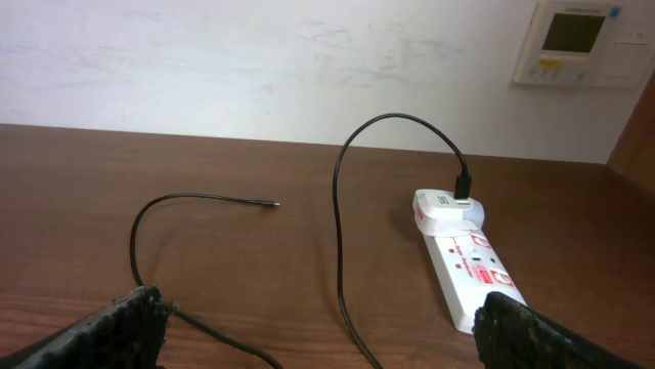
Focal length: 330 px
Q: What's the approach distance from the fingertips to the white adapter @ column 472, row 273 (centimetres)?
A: Around 18.8 cm
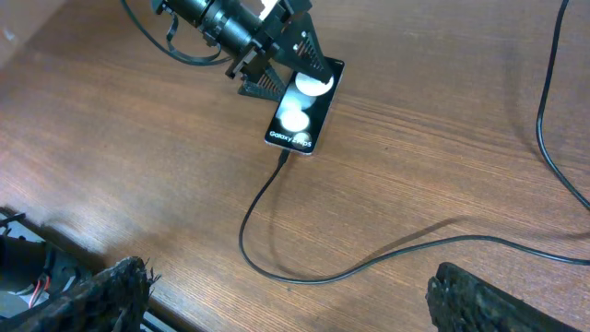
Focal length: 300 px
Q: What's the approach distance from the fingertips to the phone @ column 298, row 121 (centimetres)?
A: Around 34.1 cm
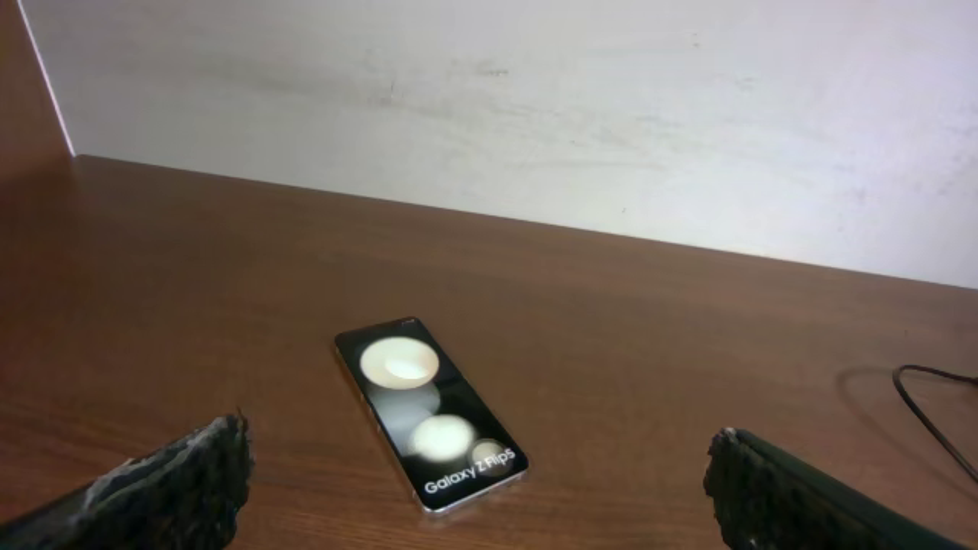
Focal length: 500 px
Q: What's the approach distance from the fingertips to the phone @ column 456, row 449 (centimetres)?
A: Around 15.5 cm
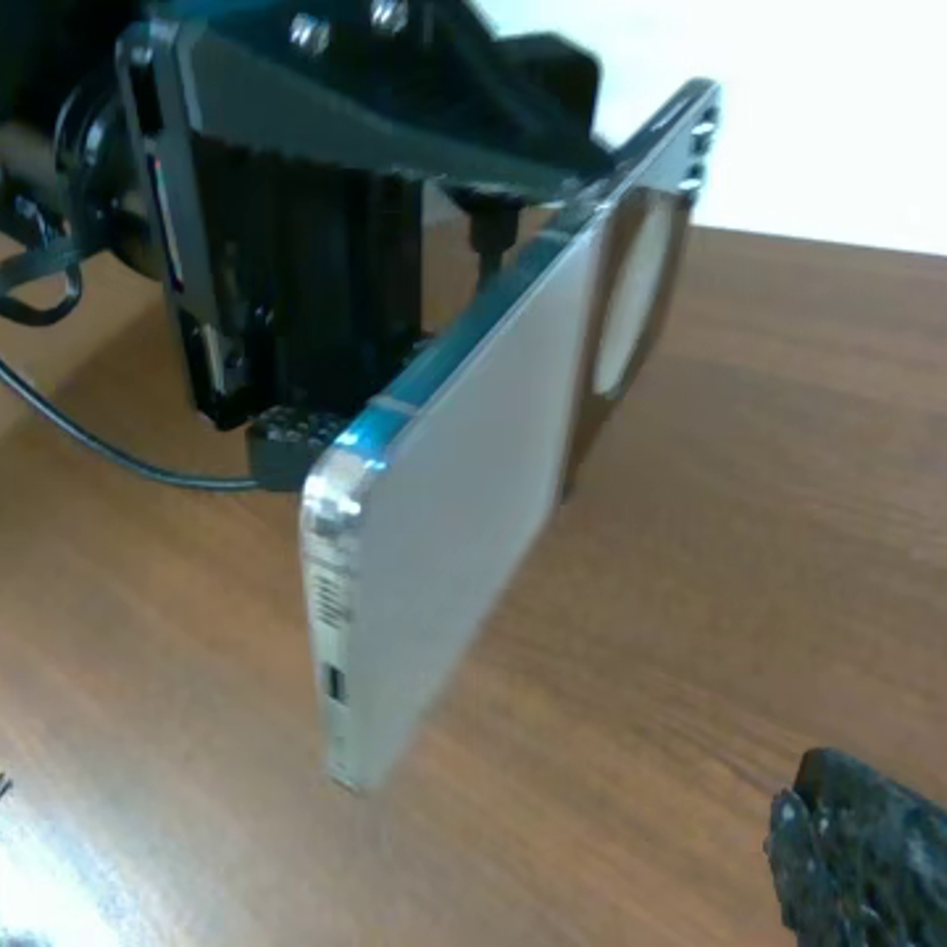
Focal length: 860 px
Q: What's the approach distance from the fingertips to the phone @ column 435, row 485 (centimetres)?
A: Around 4.0 cm
